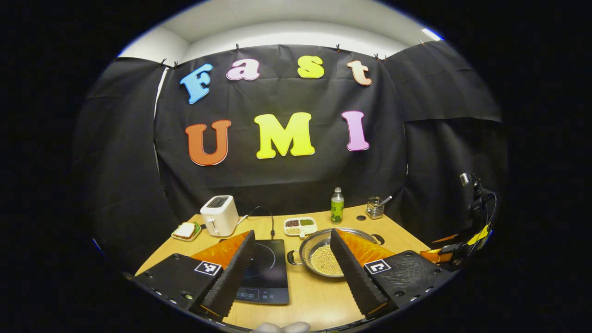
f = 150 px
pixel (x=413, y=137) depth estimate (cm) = 74.1
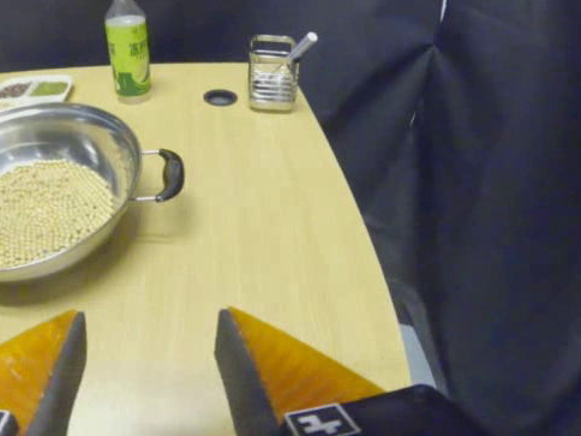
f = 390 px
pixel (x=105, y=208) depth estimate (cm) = 37.1
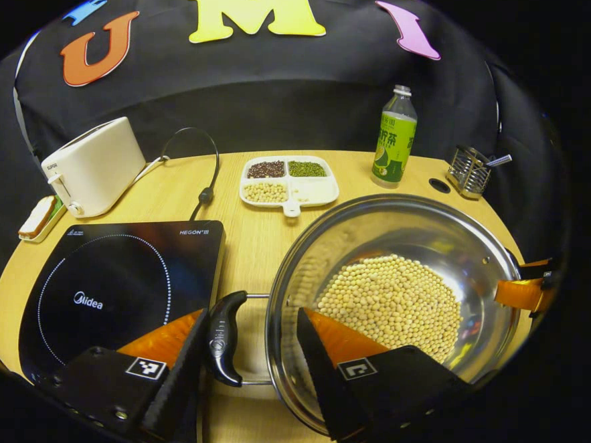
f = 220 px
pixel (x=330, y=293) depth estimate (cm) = 19.0
